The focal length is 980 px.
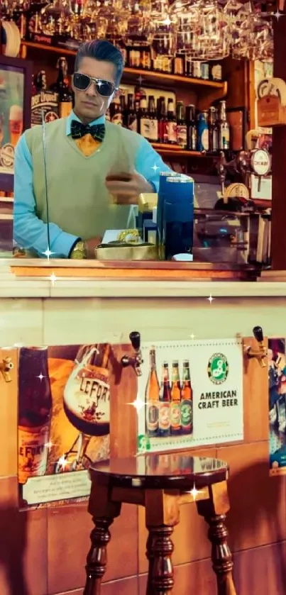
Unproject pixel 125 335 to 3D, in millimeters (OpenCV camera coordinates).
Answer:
(-48, 101, 2627)

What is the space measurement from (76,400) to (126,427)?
181 millimetres

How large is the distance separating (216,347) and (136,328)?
290 mm

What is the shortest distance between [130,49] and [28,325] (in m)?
3.54

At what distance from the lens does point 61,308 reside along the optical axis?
2.49 metres

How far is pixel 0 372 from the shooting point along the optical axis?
2.34 m

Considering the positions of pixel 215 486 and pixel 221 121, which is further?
pixel 221 121

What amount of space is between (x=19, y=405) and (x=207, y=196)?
8.76 feet

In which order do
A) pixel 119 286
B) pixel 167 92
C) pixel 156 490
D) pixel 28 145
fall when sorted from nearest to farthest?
pixel 156 490 < pixel 119 286 < pixel 28 145 < pixel 167 92

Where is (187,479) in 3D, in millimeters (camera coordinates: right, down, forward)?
(93, 379, 2045)

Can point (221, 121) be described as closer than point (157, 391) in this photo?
No

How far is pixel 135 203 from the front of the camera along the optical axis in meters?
3.52

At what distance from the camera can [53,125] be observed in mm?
3764

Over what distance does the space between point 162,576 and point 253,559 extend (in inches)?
37.2

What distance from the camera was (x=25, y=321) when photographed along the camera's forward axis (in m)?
2.42

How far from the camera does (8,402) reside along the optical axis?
2.36m

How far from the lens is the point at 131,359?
260 centimetres

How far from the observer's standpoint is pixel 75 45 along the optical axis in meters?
5.28

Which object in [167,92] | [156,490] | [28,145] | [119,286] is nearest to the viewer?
[156,490]

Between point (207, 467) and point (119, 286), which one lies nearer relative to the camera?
point (207, 467)

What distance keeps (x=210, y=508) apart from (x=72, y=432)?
488 millimetres

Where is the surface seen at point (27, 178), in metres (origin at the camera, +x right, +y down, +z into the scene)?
(-0.42, -0.43, 3.52)

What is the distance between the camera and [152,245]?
3016 mm
